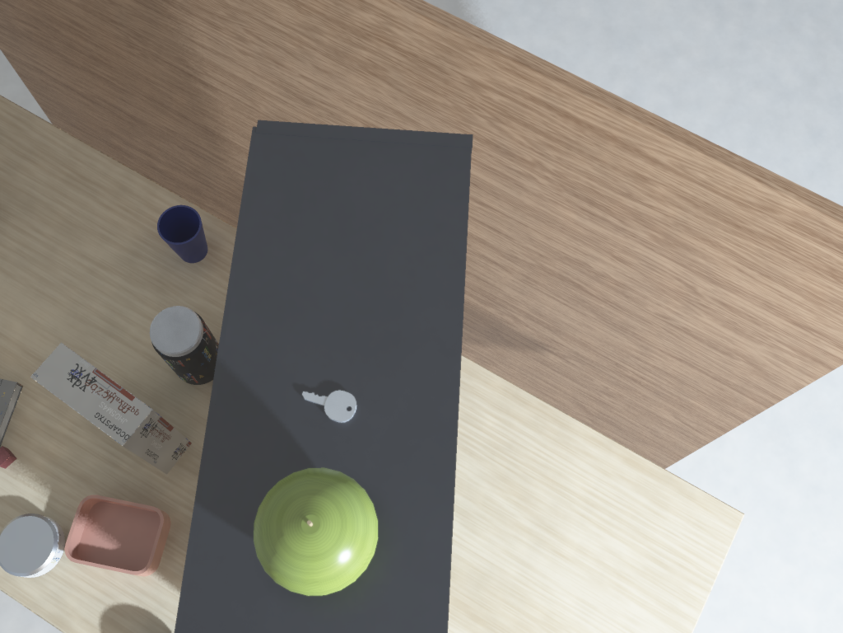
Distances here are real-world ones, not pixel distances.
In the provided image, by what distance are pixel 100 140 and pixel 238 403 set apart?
1808 millimetres

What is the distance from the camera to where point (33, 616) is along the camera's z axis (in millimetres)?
1953

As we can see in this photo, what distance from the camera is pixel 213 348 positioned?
3.985ft

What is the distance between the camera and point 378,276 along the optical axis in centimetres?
65.7

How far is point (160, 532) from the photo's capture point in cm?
116.5

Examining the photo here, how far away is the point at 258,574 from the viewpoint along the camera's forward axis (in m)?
0.58

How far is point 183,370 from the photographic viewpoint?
3.938 ft

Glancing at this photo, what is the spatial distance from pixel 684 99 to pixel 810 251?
1597 mm

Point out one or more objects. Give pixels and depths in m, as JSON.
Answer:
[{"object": "cup", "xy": [182, 230], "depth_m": 1.334}, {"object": "key", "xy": [335, 405], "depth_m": 0.617}]

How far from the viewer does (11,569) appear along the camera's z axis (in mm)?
1148

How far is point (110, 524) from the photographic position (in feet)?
3.94

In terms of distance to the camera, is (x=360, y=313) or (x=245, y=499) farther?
(x=360, y=313)

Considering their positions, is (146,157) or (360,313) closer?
(360,313)

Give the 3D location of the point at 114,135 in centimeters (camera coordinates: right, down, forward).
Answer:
(-77.2, -45.4, 210.0)

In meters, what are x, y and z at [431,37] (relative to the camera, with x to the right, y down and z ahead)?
(0.013, -0.356, 1.069)

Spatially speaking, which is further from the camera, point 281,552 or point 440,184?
point 440,184

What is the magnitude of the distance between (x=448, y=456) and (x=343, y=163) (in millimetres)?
256

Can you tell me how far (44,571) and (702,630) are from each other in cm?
149.2
